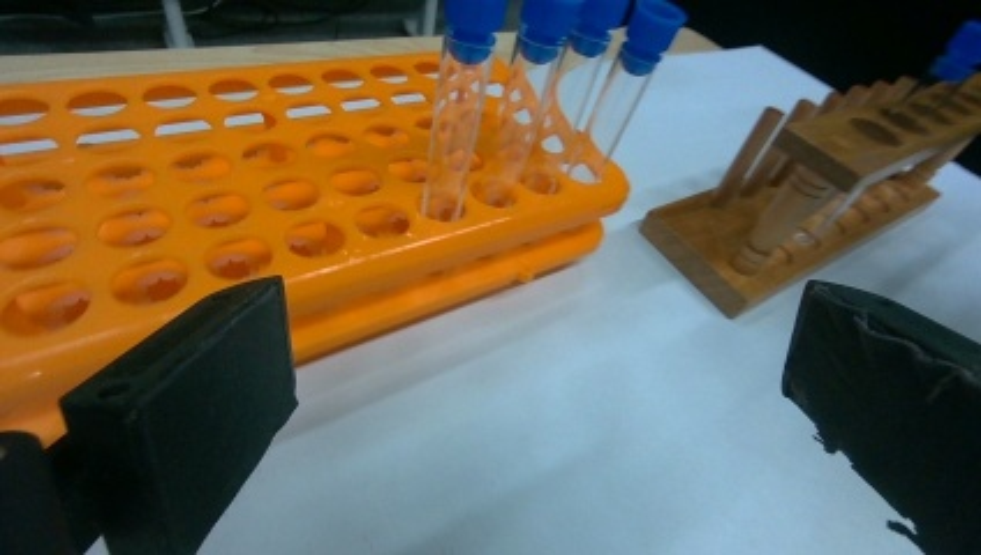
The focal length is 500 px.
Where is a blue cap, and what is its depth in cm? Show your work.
Position in the image: (644, 28)
Edge pixels: (628, 27), (667, 46)
Span in the image = √((667 - 628)² + (46 - 27)²) = 43 px
Actual span ≈ 1.4 cm
Distance from the camera = focal length · actual span / span in the image = 500 · 1.4 / 43 = 16.3 cm
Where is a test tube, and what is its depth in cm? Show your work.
Position in the image: (459, 98)
Edge pixels: (433, 105), (481, 111)
Span in the image = √((481 - 433)² + (111 - 105)²) = 48 px
Actual span ≈ 1.5 cm
Distance from the camera = focal length · actual span / span in the image = 500 · 1.5 / 48 = 15.6 cm
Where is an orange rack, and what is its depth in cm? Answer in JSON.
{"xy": [195, 181], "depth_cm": 16.3}
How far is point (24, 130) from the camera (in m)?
0.161
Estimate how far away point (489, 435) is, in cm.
17.6
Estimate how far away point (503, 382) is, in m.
0.192
